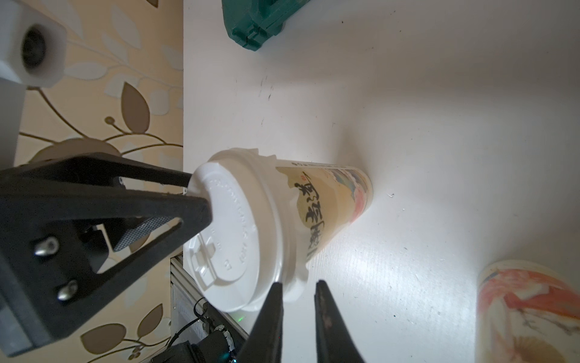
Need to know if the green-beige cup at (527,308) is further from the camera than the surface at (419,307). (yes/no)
No.
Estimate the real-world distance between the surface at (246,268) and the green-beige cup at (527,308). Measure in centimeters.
Best guess: 15.3 cm.
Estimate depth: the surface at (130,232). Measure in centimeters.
The camera is 13.1 cm from the surface at (130,232).
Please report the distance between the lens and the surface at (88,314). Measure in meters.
Roughly 0.094 m from the viewpoint.
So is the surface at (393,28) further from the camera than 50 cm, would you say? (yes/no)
No.
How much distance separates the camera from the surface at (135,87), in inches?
The camera is 19.7 in from the surface at (135,87).
